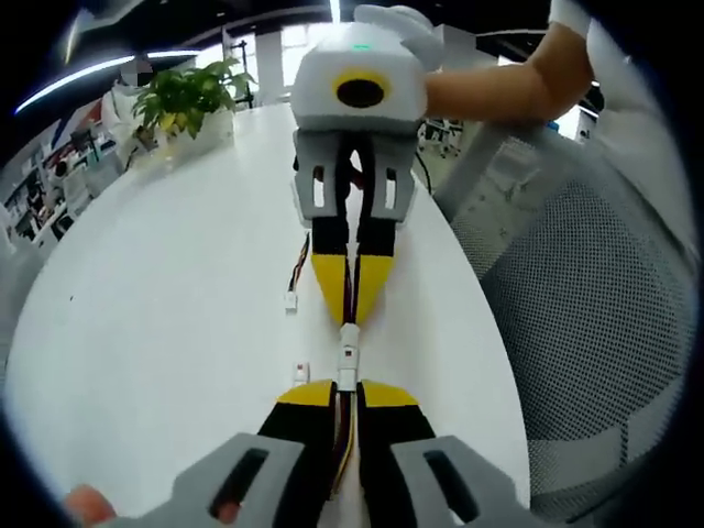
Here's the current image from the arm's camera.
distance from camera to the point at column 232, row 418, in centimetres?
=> 12.0 centimetres.
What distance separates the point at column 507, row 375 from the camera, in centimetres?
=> Depth: 13.9 centimetres.
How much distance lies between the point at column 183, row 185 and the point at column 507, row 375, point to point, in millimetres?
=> Close to 599 millimetres.
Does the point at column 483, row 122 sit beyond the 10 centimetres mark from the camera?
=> yes
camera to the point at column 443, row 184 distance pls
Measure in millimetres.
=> The depth is 300 millimetres.
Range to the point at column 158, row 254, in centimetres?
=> The camera is 22.9 centimetres from the point at column 158, row 254.
